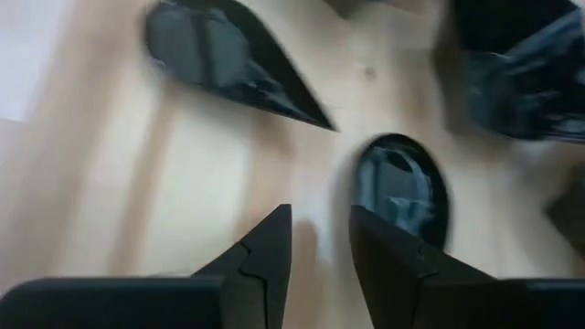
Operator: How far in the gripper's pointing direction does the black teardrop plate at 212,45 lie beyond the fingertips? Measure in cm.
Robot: ~4.8 cm
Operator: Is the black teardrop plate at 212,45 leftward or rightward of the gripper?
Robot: left
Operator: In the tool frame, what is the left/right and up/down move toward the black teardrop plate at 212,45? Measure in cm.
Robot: left 4.6 cm, up 6.0 cm
